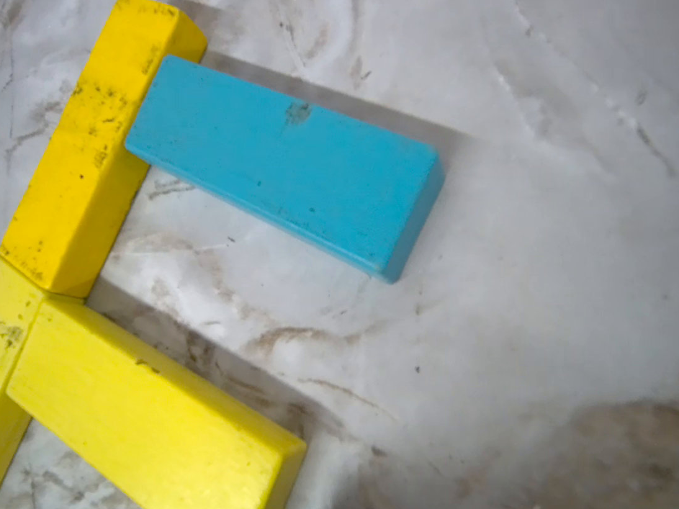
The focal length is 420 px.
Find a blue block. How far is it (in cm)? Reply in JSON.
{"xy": [327, 175], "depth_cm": 9.9}
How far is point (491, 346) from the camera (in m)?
0.10
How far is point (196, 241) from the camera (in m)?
0.13
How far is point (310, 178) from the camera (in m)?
0.10
